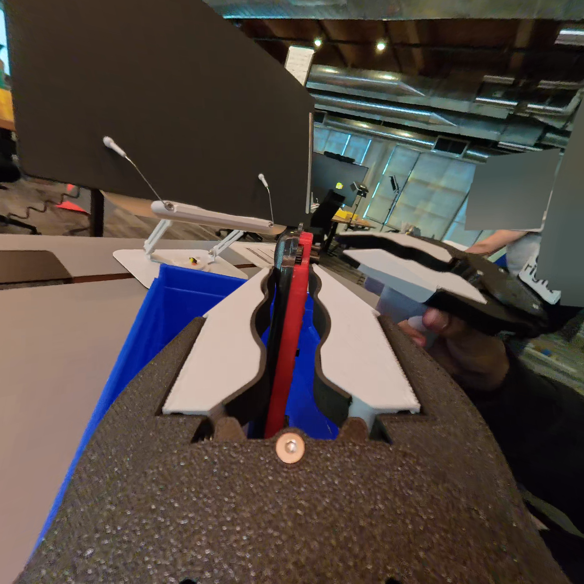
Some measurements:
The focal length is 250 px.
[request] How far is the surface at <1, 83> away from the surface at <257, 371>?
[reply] 3263 mm
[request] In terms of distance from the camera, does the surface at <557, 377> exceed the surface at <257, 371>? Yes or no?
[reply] Yes
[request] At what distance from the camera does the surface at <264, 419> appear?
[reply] 138 mm
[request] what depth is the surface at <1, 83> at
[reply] 1865 mm
